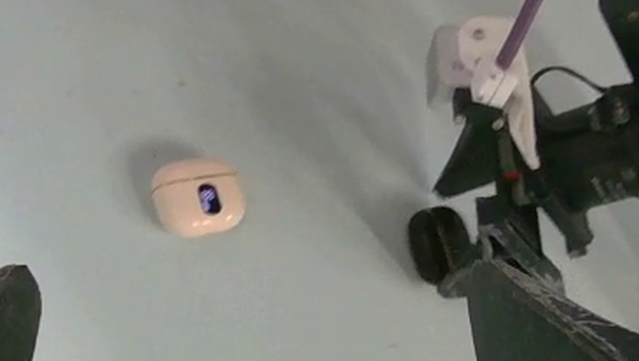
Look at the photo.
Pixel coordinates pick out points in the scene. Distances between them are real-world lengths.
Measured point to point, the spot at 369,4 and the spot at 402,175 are 15.1 cm apart.
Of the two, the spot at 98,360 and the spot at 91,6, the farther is the spot at 91,6.
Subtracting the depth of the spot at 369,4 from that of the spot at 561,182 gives -18.9 cm.
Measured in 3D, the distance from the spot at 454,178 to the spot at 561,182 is 10.6 cm.
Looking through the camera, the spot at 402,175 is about 54.5 cm away.
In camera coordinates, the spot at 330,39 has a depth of 56.4 cm.
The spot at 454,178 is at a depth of 51.4 cm.
